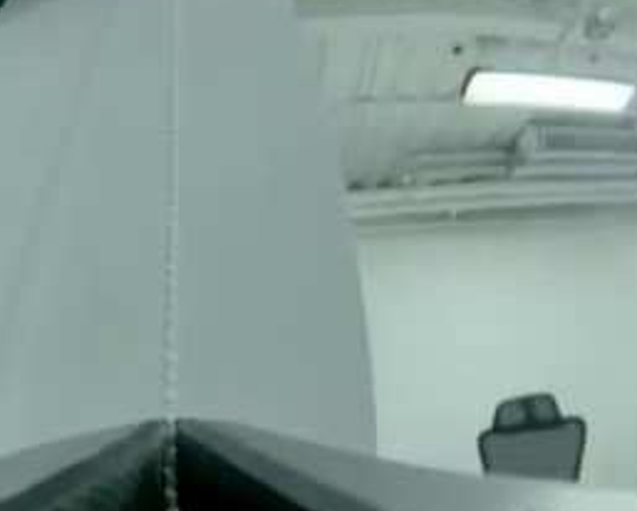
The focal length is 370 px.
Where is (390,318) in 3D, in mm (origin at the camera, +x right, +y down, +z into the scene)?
(480, 412, 2630)

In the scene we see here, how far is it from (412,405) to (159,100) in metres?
2.58

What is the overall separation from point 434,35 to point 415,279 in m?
1.54

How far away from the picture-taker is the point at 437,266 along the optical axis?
2800 mm

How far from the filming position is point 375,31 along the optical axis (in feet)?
5.03

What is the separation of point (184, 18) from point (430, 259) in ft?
8.83

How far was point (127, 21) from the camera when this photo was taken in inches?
10.71

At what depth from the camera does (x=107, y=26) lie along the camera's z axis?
0.872ft

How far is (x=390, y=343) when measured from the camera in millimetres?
2571

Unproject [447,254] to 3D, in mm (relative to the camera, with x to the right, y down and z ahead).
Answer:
(913, -6, 2835)

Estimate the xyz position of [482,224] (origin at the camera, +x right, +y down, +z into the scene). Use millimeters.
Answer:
(1217, -216, 2940)

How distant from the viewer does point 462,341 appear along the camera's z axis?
2.67 m

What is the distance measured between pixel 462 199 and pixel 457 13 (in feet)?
4.14

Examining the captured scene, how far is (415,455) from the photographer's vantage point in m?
2.37

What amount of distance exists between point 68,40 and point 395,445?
2.62 meters

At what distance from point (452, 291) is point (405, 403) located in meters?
0.81

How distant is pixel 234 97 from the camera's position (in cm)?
24.4

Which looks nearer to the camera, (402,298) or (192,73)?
(192,73)

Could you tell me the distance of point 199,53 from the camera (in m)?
0.26
